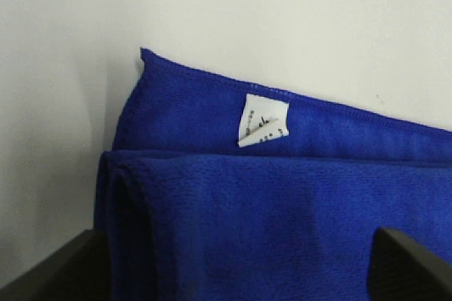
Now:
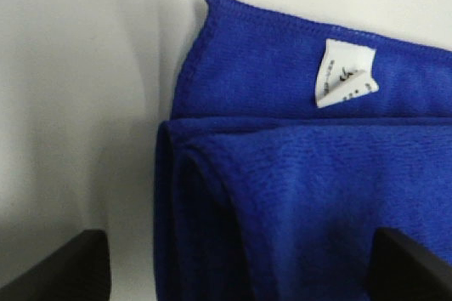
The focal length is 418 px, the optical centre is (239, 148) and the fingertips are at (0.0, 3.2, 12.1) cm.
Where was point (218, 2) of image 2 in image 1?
[153, 60]
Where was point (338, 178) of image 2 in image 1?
[241, 194]
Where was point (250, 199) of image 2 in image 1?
[160, 198]
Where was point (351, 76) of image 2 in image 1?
[267, 123]
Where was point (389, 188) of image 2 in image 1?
[287, 205]
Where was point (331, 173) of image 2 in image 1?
[235, 189]
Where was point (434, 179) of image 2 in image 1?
[327, 201]
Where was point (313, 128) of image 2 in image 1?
[224, 156]
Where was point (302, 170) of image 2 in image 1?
[209, 184]
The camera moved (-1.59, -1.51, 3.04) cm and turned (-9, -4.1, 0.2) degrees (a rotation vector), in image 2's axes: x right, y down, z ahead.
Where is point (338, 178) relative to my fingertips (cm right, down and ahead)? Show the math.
Match in image 1: (241, 194)
Lens distortion: small
Without the rotation = (241, 194) rotated by (9, 4.1, -0.2) degrees = (271, 128)
Disparity in x = 271 − 338 = -67 px
Pixels from centre = 271 − 239 = 32 px
Depth = (focal length × move right − pixels from centre × move ahead) ÷ disparity = (418 × (-1.59) − 32 × 3.04) ÷ (-67) = (-664.62 − 97.28) ÷ (-67) = -761.9 ÷ (-67) = 11.4 cm
Right of the camera = (x − centre x) × depth ÷ focal length = (338 − 239) × 11.4 ÷ 418 = 2.7 cm
Down from the camera = (y − centre y) × depth ÷ focal length = (178 − 148) × 11.4 ÷ 418 = 0.8 cm
From the fingertips = (right, down, depth) − fingertips = (2.7, 0.8, 11.4) − (0.0, 3.2, 12.1) = (2.7, -2.4, -0.7) cm
Between the fingers? no
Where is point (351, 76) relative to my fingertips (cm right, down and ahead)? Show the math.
Match in image 1: (267, 123)
Lens distortion: small
Without the rotation = (267, 123) rotated by (9, 4.1, -0.2) degrees = (298, 55)
Disparity in x = 298 − 351 = -53 px
Pixels from centre = 298 − 239 = 59 px
Depth = (focal length × move right − pixels from centre × move ahead) ÷ disparity = (418 × (-1.59) − 59 × 3.04) ÷ (-53) = (-664.62 − 179.36) ÷ (-53) = -843.98 ÷ (-53) = 15.9 cm
Right of the camera = (x − centre x) × depth ÷ focal length = (351 − 239) × 15.9 ÷ 418 = 4.3 cm
Down from the camera = (y − centre y) × depth ÷ focal length = (76 − 148) × 15.9 ÷ 418 = -2.7 cm
From the fingertips = (right, down, depth) − fingertips = (4.3, -2.7, 15.9) − (0.0, 3.2, 12.1) = (4.3, -5.9, 3.8) cm
Between the fingers? no
